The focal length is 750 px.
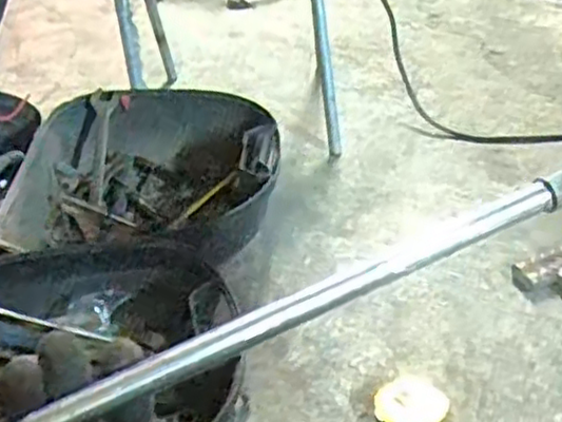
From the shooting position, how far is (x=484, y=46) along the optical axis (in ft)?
5.076

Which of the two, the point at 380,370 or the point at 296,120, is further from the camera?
the point at 296,120

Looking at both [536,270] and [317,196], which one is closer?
[536,270]

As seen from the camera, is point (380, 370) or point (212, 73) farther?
point (212, 73)

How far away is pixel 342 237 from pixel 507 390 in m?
0.338

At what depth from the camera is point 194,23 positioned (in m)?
1.767

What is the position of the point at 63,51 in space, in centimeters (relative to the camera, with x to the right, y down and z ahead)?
(-48.8, -35.9, 167.7)

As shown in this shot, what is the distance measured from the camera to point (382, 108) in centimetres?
136.4

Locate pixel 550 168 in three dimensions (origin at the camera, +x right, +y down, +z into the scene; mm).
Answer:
(460, -73, 1266)

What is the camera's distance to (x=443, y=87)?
4.564 feet

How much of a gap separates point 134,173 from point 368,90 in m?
0.475

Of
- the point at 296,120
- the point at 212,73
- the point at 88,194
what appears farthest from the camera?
the point at 212,73

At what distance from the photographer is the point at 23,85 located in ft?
5.078

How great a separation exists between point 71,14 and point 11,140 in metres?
0.765

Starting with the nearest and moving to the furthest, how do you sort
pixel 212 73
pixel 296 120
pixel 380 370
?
pixel 380 370, pixel 296 120, pixel 212 73

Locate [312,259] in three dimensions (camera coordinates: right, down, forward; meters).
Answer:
(0.047, 0.071, 1.110)

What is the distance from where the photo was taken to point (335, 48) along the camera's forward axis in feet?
4.997

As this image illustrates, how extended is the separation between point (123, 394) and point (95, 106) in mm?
954

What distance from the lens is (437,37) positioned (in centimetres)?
155.7

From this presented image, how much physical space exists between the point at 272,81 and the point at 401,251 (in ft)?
1.638

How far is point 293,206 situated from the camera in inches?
46.37

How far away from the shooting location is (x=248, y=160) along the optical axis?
1117 mm

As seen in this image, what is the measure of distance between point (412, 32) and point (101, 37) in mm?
666
